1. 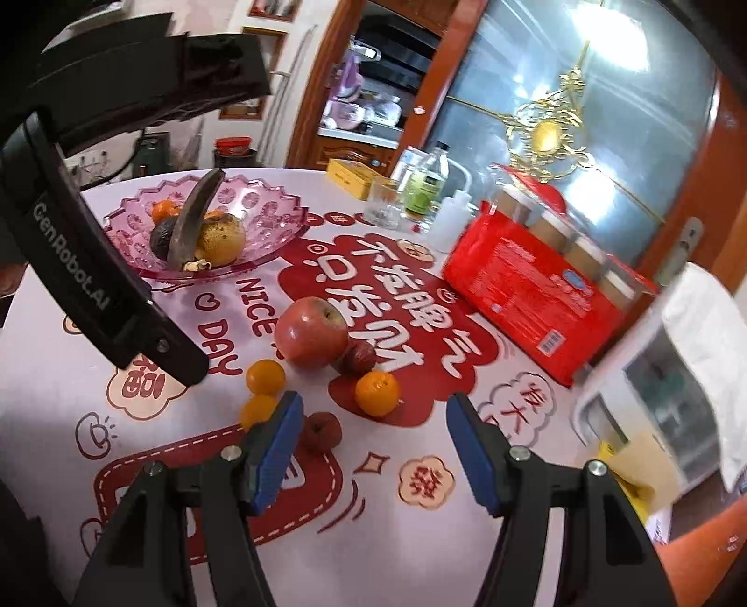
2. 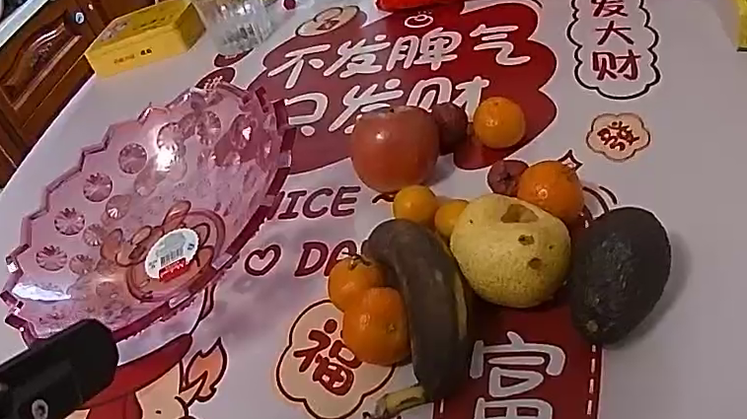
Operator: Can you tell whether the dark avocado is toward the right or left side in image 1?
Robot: Left
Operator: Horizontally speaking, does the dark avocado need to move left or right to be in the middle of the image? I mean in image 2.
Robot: Left
